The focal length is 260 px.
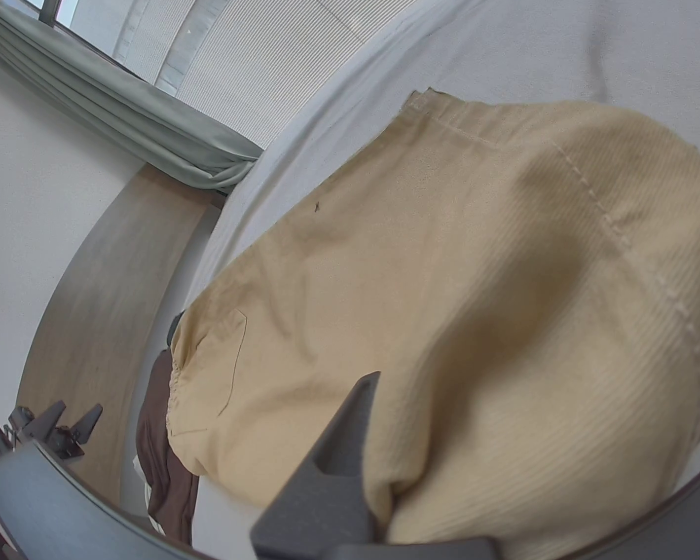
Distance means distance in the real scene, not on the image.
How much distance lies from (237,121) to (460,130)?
1.267 metres

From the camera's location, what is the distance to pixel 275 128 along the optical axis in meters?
1.075

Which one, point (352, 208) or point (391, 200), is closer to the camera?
point (391, 200)

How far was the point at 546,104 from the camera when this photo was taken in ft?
0.301

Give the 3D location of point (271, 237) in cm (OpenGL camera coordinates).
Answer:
(-8.3, 4.3, -26.5)

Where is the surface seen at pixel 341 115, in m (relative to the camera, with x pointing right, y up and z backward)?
(-0.020, 0.256, -0.353)

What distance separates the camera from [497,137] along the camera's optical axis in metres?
0.113

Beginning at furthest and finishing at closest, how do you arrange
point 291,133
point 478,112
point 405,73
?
point 291,133, point 405,73, point 478,112

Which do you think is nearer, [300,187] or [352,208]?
[352,208]

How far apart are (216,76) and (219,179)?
0.474 m

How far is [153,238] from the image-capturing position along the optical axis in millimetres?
949

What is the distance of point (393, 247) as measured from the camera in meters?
0.157

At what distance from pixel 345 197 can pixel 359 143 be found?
8.0cm

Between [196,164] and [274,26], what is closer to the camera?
[274,26]

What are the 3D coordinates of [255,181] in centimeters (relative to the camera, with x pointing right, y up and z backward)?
(-30.1, 29.6, -74.7)

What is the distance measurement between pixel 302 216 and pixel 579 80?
0.779ft

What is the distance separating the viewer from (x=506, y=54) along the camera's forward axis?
0.120 metres

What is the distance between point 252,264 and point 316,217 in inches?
3.86

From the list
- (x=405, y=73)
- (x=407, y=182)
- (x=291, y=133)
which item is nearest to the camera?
(x=407, y=182)

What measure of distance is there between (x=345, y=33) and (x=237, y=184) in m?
0.834

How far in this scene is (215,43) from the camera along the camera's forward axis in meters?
0.741

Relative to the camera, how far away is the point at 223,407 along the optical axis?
231mm

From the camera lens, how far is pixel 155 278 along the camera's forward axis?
2.963 ft
